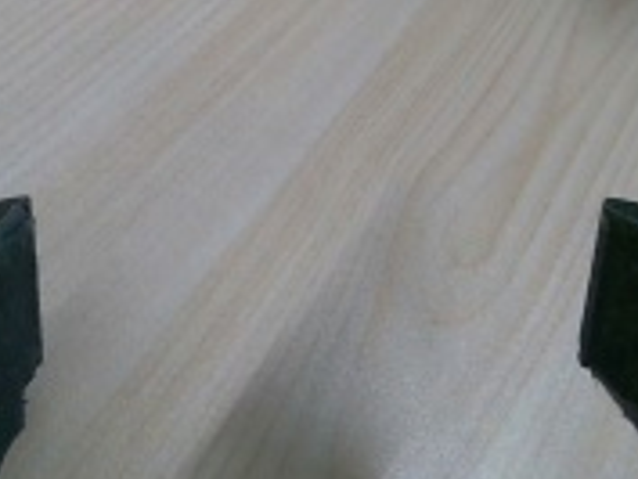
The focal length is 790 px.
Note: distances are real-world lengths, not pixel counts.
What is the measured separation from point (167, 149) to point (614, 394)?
81 mm

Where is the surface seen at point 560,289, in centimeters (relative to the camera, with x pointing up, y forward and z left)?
(-1.0, 15.9, -4.7)

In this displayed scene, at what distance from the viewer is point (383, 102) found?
16.4cm

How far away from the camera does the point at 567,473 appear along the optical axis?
140 mm

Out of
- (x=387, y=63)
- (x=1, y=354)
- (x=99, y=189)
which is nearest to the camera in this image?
(x=1, y=354)

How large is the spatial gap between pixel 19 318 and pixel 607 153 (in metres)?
0.144

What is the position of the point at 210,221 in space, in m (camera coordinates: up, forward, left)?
(0.003, 0.133, 0.019)

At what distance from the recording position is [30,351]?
3.59 inches

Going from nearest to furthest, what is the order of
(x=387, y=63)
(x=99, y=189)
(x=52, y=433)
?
1. (x=52, y=433)
2. (x=99, y=189)
3. (x=387, y=63)

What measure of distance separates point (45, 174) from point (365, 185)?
0.060 meters

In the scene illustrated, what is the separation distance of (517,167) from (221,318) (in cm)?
7.9

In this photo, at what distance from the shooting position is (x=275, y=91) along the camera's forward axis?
153 mm

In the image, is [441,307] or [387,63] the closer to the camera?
[441,307]

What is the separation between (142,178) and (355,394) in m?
0.050

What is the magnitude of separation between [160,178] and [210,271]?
0.75 inches

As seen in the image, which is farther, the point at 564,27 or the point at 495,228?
the point at 564,27

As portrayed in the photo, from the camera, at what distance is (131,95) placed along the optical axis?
138 millimetres

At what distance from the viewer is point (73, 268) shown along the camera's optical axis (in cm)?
11.9

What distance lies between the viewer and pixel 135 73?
141 mm

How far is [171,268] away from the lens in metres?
0.126

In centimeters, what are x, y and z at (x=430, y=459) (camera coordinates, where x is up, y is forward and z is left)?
(-3.5, 12.9, -1.7)

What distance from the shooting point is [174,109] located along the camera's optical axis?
0.462 ft

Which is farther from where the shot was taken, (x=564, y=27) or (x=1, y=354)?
(x=564, y=27)
